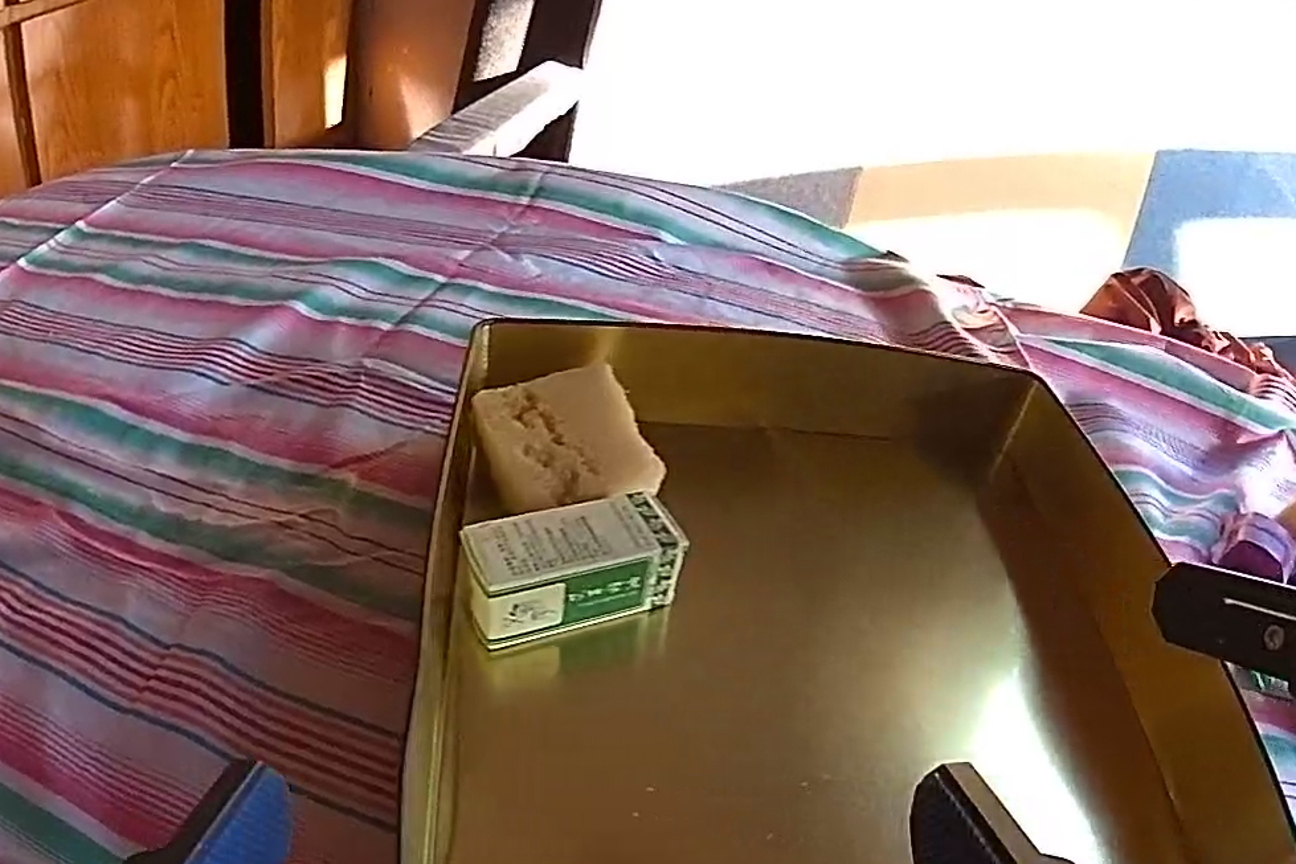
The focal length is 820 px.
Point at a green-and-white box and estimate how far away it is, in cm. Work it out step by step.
Location: (563, 568)
Opposite edges: (466, 590), (684, 537)
Size in pixels = sqrt((684 - 466)^2 + (590 - 537)^2) = 224 px
Real size ≈ 7.6 cm
Distance from the camera = focal length * real size / size in pixels = 820 * 7.6 / 224 = 27.8 cm
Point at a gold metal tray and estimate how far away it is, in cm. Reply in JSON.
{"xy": [651, 813], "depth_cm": 23.8}
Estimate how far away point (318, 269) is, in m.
0.459
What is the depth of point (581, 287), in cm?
47.2
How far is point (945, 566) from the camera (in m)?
0.331
